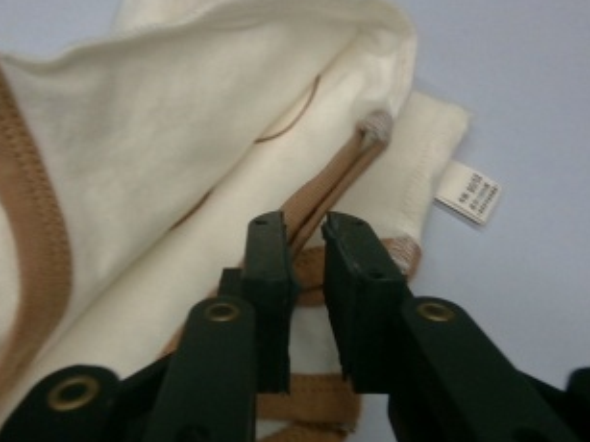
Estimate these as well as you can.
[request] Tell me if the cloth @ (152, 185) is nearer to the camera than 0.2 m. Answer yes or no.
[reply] Yes
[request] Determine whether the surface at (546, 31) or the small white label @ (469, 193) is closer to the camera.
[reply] The small white label @ (469, 193)
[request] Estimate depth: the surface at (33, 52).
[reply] 0.16 m
